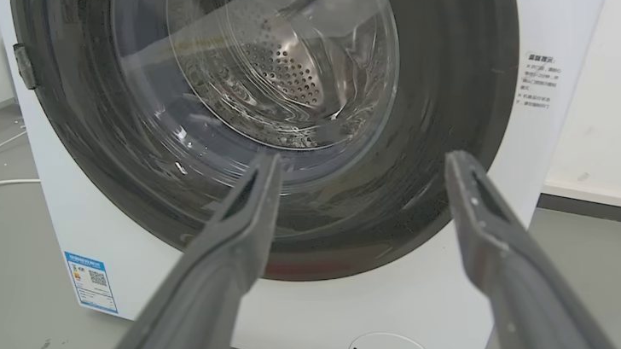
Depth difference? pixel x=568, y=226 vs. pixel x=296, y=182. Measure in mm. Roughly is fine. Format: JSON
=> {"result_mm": 499}
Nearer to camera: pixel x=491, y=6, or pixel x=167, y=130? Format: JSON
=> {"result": "pixel x=491, y=6"}
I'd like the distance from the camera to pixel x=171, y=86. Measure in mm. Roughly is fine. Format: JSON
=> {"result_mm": 497}
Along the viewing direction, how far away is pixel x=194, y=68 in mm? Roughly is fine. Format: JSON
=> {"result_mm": 493}
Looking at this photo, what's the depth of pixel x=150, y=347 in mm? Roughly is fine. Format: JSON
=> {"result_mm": 70}
